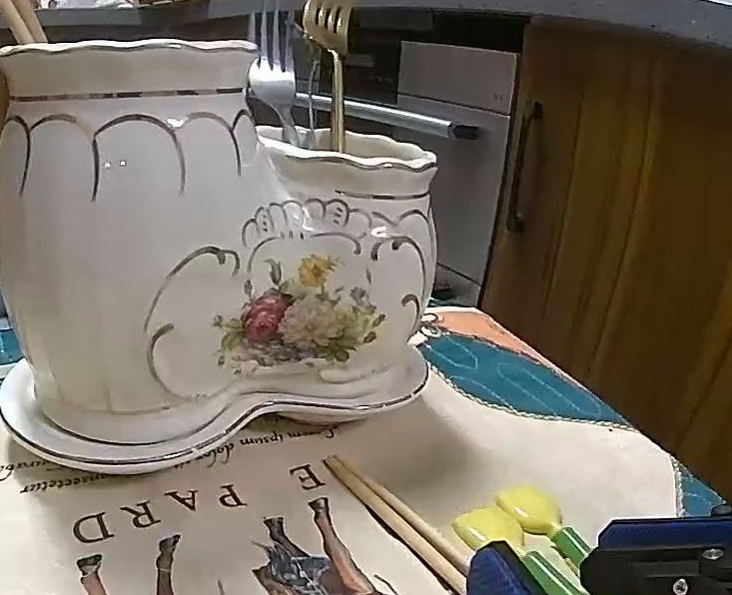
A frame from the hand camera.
Estimate the camera's range to the surface at (164, 284). Tell me briefly.
Answer: Around 17.0 cm.
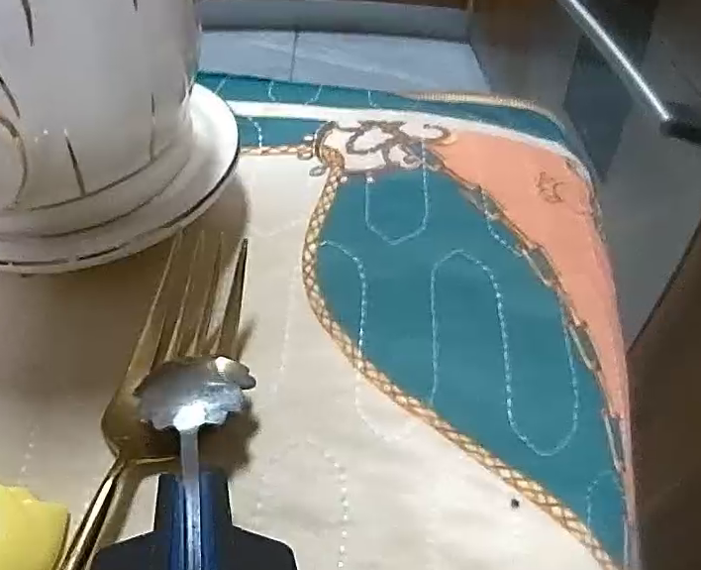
Estimate the camera's range to the surface at (193, 277). Tell me briefly.
Answer: Around 16.9 cm.
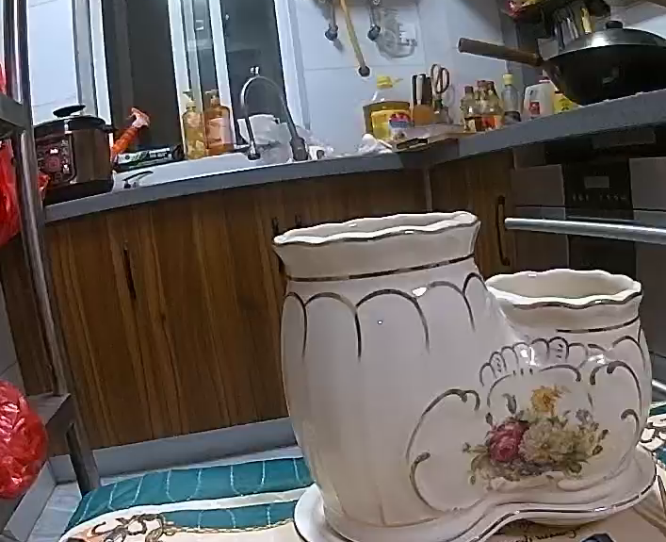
Estimate the camera's range to the surface at (511, 488). Tell me briefly.
Answer: Around 23.8 cm.
